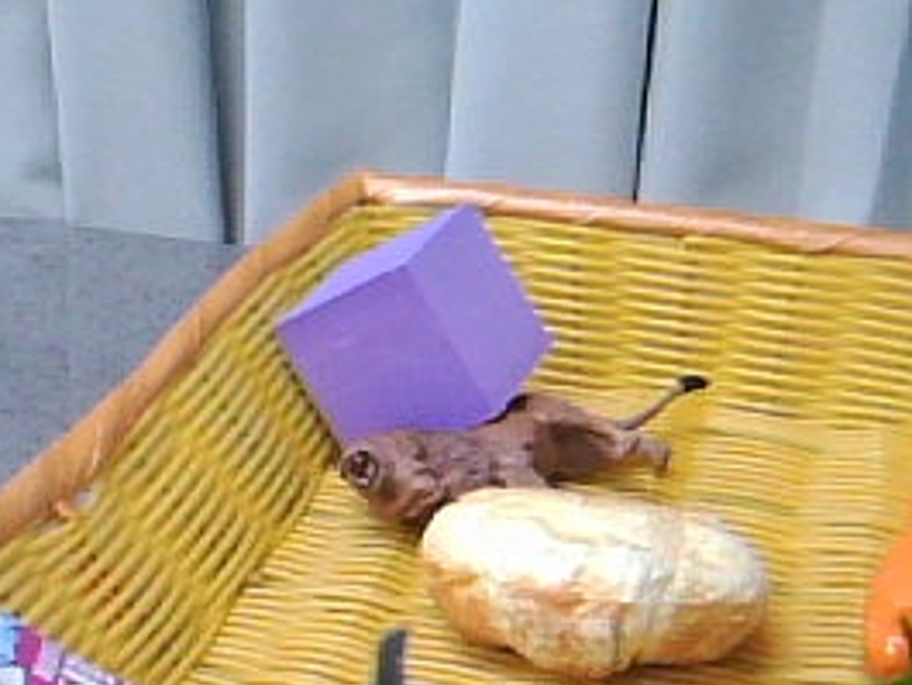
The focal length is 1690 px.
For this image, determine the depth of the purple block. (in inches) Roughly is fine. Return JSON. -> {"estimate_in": 21}
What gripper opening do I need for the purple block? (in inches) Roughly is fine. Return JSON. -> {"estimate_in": 3}
